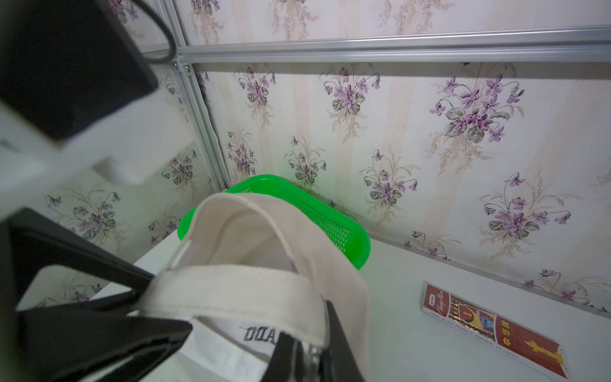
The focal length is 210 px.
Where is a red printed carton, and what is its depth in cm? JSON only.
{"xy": [503, 335], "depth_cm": 34.3}
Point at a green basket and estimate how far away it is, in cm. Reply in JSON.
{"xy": [347, 234], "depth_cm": 44.9}
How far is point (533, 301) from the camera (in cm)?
39.3
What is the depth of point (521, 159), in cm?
35.2
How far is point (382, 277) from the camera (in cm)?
45.0
